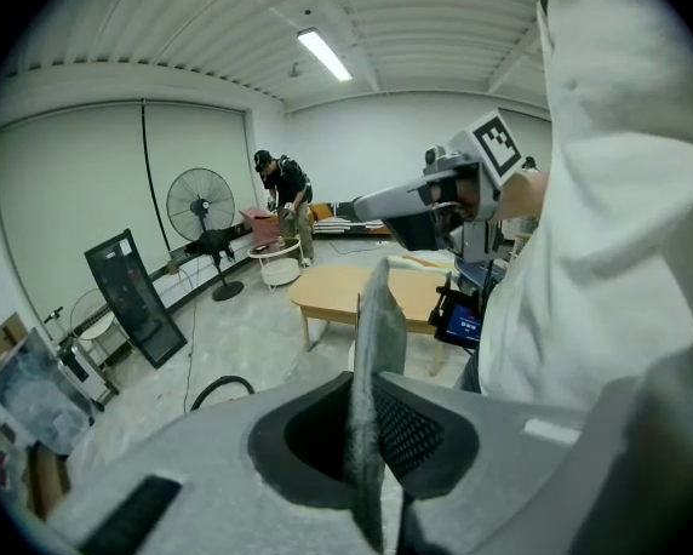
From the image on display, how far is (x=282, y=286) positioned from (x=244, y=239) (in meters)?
1.487

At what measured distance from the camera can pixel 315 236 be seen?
3753 millimetres

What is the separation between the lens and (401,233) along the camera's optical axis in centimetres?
22.0

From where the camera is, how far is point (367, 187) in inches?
137.71

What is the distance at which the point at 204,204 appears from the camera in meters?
1.671

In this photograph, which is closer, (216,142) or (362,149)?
(216,142)

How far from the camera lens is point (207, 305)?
75.39 inches

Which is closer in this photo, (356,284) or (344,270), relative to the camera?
(356,284)

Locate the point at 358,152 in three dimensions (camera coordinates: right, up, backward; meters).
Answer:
(0.200, 2.498, -3.221)

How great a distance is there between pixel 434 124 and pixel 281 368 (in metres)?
4.244

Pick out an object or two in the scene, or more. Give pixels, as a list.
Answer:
- dust bag (378, 329)

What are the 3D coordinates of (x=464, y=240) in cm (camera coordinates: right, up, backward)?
(13.6, 4.4, -18.5)

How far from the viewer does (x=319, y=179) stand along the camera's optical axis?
3705mm

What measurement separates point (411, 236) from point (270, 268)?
86.52 inches

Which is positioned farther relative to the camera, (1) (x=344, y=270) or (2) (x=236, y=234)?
(2) (x=236, y=234)

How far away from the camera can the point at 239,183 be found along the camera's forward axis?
2.824 m

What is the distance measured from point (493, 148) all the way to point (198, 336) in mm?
2178

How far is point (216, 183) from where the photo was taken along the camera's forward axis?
1.789 metres
